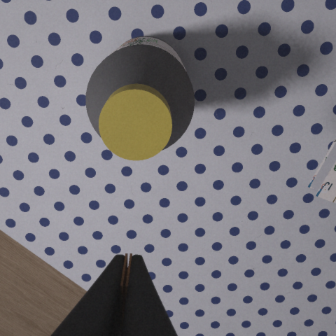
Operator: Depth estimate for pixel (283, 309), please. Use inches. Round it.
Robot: 15
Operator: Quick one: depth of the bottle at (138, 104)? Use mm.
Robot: 151
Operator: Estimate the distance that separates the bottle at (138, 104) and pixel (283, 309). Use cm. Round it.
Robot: 30
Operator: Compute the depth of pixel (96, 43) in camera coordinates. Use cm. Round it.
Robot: 27
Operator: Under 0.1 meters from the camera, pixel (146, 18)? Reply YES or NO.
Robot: NO
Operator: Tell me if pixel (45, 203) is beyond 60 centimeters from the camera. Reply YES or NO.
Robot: NO
